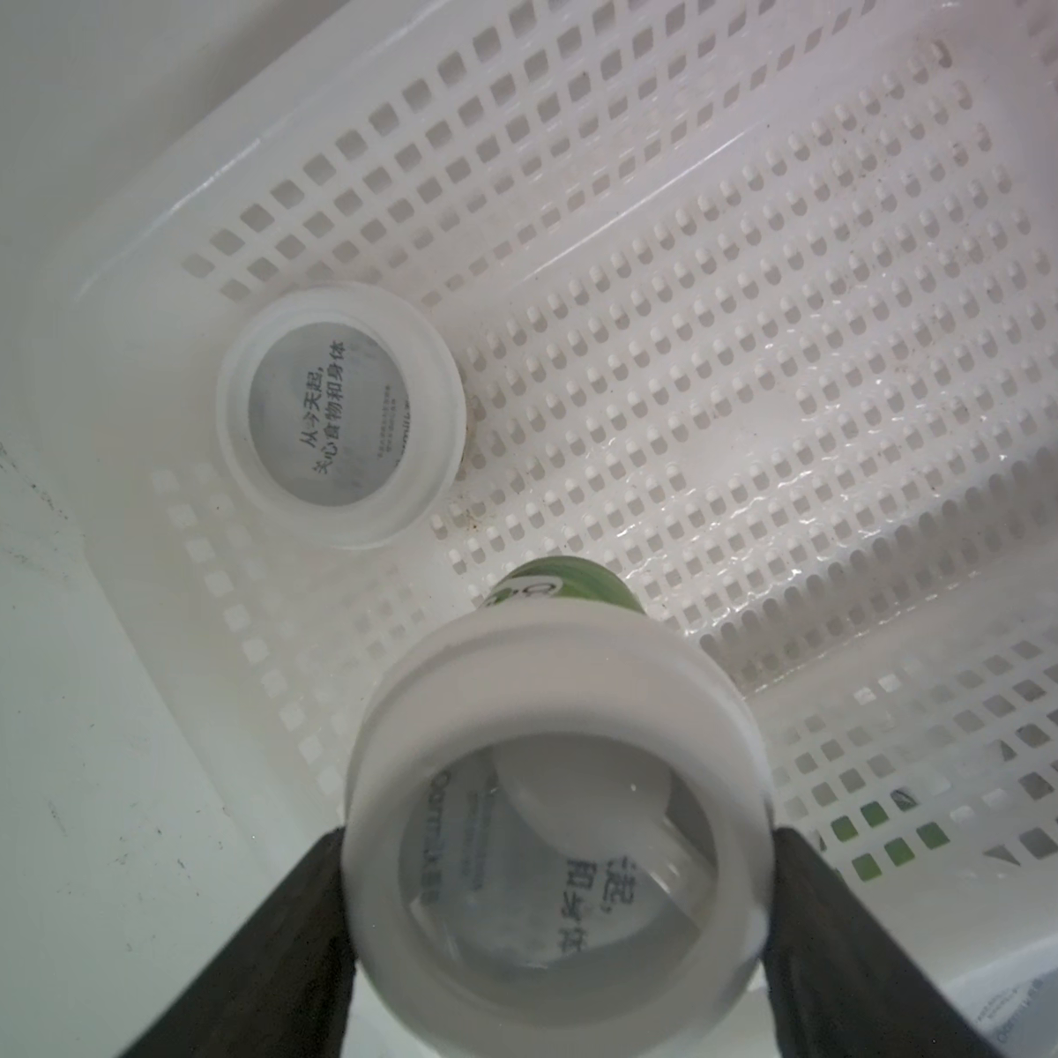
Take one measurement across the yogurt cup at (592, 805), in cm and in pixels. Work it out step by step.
True span ≈ 5.8 cm
Opposite edges: (345, 811), (769, 802)
Apparent span = √((769 − 345)² + (811 − 802)²) = 424 px
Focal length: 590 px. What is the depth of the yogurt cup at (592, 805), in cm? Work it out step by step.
Depth = focal length × true span ÷ apparent span = 590 × 5.8 ÷ 424 = 8.1 cm
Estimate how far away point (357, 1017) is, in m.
0.186
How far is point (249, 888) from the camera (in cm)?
27.8
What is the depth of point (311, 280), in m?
0.184
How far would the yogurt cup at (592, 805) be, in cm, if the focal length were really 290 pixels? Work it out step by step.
Depth = focal length × true span ÷ apparent span = 290 × 5.8 ÷ 424 = 4.0 cm
